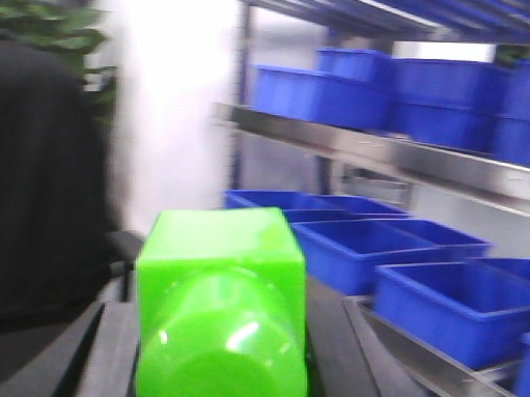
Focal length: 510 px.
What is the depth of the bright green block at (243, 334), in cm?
8.3
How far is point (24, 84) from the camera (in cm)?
120.4
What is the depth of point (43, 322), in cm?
128.8
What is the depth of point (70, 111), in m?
1.27
